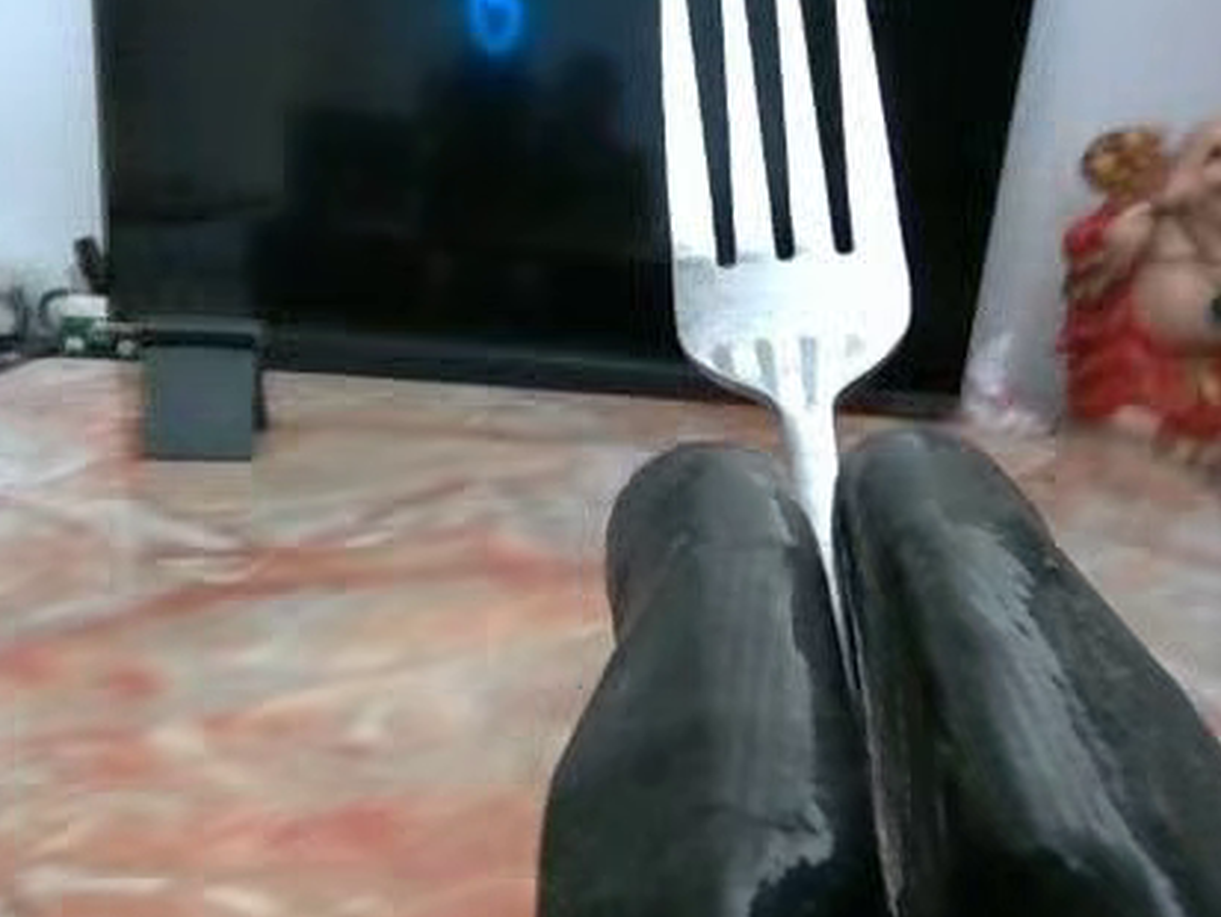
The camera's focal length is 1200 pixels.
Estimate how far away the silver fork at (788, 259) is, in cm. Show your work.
Actual span ≈ 2.3 cm
Edge pixels: (674, 271), (903, 249)
Span in pixels = √((903 − 674)² + (271 − 249)²) = 230 px
Depth = focal length × actual span / span in pixels = 1200 × 2.3 / 230 = 12.0 cm
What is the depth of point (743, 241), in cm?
12.0
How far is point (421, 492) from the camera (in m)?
0.699
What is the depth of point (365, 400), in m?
0.888
